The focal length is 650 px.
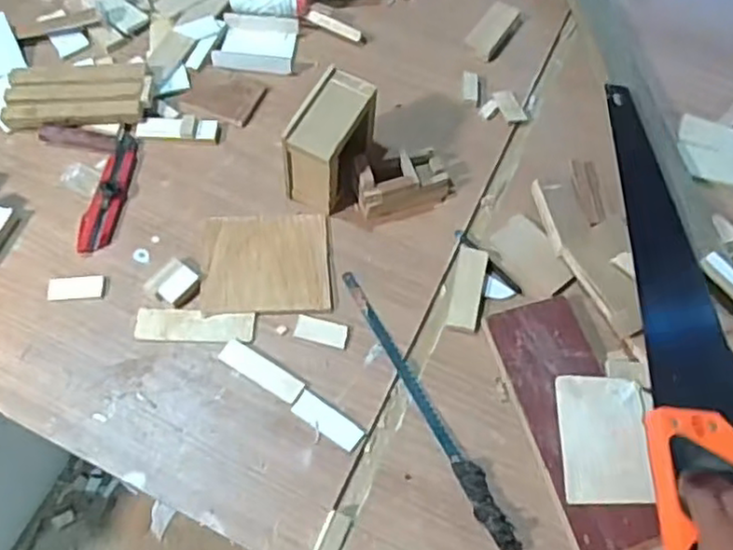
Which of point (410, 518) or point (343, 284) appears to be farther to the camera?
point (343, 284)

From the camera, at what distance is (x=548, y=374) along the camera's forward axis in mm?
652

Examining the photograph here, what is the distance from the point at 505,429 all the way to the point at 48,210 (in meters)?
0.550

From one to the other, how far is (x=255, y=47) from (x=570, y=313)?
1.709 ft

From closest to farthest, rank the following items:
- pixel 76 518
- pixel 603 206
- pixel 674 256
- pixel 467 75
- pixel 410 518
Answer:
pixel 410 518 < pixel 674 256 < pixel 603 206 < pixel 467 75 < pixel 76 518

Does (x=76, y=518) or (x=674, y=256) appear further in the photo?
(x=76, y=518)

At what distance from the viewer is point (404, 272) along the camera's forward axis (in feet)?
2.363

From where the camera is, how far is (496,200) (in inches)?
30.37

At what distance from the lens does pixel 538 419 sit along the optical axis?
631mm

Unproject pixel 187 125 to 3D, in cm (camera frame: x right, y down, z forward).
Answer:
(-21.6, -18.2, 78.4)

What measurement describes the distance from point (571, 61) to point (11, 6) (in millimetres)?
762

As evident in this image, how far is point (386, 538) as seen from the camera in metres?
0.602

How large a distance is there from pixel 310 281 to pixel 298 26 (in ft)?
1.228

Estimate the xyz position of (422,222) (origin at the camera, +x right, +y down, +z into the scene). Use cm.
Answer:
(6.6, -6.1, 75.1)

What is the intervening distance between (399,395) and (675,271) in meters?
0.307

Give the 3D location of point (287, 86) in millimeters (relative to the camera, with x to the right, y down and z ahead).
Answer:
(-101, -242, 825)

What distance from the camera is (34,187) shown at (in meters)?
0.750

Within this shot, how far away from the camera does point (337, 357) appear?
2.218ft

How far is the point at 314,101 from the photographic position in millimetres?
672

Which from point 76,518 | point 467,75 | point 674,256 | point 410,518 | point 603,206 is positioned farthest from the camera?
point 76,518

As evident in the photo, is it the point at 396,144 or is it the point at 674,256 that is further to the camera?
the point at 396,144

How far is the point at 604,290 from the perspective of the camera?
0.672 m

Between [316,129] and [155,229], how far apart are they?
0.221m
